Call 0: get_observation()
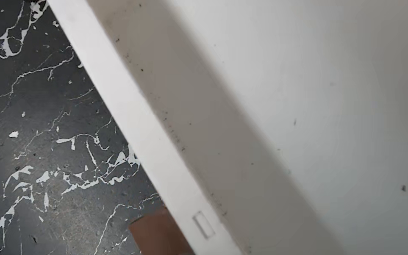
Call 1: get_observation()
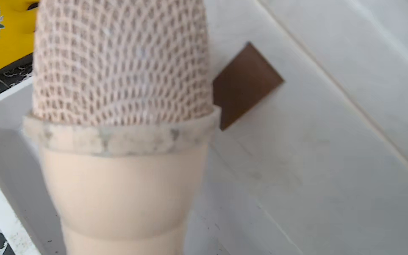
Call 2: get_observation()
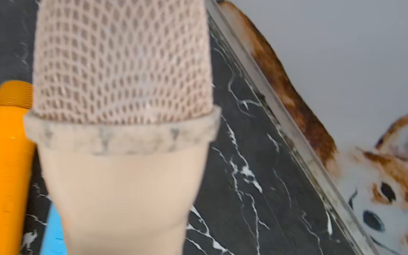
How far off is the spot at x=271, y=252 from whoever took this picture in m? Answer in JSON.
{"value_m": 0.276}

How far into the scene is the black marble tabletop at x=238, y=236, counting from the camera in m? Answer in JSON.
{"value_m": 0.274}

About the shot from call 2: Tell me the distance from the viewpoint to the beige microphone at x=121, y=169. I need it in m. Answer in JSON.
{"value_m": 0.054}

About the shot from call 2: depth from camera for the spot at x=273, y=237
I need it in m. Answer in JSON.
{"value_m": 0.282}

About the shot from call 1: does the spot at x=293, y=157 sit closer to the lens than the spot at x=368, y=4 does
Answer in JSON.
{"value": false}

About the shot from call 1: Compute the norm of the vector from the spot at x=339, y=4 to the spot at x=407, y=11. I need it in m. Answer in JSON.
{"value_m": 0.015}

